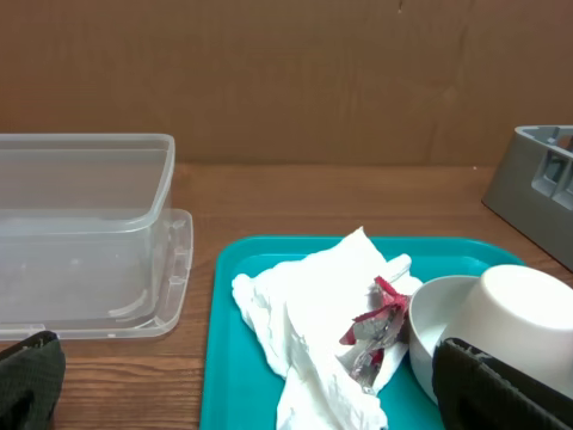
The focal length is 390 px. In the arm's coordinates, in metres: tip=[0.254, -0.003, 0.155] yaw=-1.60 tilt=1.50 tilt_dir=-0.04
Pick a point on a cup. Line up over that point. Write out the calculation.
Cup: at (525, 312)
Spot straight below the gripper: below the image
Error right in the image ≈ 0.159 m
Error up in the image ≈ 0.095 m
Image right, in the arm's axes = (cos(yaw), sin(yaw)) = (cos(-1.60), sin(-1.60)) = (-0.029, -1.000)
Image up, in the arm's axes = (-sin(yaw), cos(yaw)) = (1.000, -0.029)
Move = error right * image right + error up * image up = 0.159 * (-0.029, -1.000) + 0.095 * (1.000, -0.029) = (0.090, -0.162) m
Goal = tip + move = (0.254, -0.003) + (0.090, -0.162) = (0.344, -0.165) m
Length of the move = sqrt(0.090^2 + (-0.162)^2) = 0.185 m
Lined up already (within 0.02 m)? 0.185 >= 0.02, so no
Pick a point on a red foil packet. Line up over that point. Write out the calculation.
Red foil packet: at (375, 317)
Spot straight below the gripper: below the image
Error right in the image ≈ 0.103 m
Error up in the image ≈ 0.157 m
Image right, in the arm's axes = (cos(yaw), sin(yaw)) = (cos(-1.60), sin(-1.60)) = (-0.029, -1.000)
Image up, in the arm's axes = (-sin(yaw), cos(yaw)) = (1.000, -0.029)
Move = error right * image right + error up * image up = 0.103 * (-0.029, -1.000) + 0.157 * (1.000, -0.029) = (0.154, -0.108) m
Goal = tip + move = (0.254, -0.003) + (0.154, -0.108) = (0.408, -0.111) m
Length of the move = sqrt(0.154^2 + (-0.108)^2) = 0.188 m
Lined up already (within 0.02 m)? 0.188 >= 0.02, so no
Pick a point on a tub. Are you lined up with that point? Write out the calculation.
Tub: at (10, 227)
Spot straight below the gripper: below the image
Error right in the image ≈ -0.154 m
Error up in the image ≈ 0.149 m
Image right, in the arm's axes = (cos(yaw), sin(yaw)) = (cos(-1.60), sin(-1.60)) = (-0.029, -1.000)
Image up, in the arm's axes = (-sin(yaw), cos(yaw)) = (1.000, -0.029)
Move = error right * image right + error up * image up = -0.154 * (-0.029, -1.000) + 0.149 * (1.000, -0.029) = (0.153, 0.150) m
Goal = tip + move = (0.254, -0.003) + (0.153, 0.150) = (0.407, 0.147) m
Length of the move = sqrt(0.153^2 + 0.150^2) = 0.214 m
Lined up (within 0.02 m)? 0.214 >= 0.02, so no
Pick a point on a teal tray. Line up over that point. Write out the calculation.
Teal tray: at (226, 300)
Spot straight below the gripper: below the image
Error right in the image ≈ -0.014 m
Error up in the image ≈ 0.185 m
Image right, in the arm's axes = (cos(yaw), sin(yaw)) = (cos(-1.60), sin(-1.60)) = (-0.029, -1.000)
Image up, in the arm's axes = (-sin(yaw), cos(yaw)) = (1.000, -0.029)
Move = error right * image right + error up * image up = -0.014 * (-0.029, -1.000) + 0.185 * (1.000, -0.029) = (0.185, 0.009) m
Goal = tip + move = (0.254, -0.003) + (0.185, 0.009) = (0.439, 0.006) m
Length of the move = sqrt(0.185^2 + 0.009^2) = 0.185 m
Lined up already (within 0.02 m)? 0.185 >= 0.02, so no
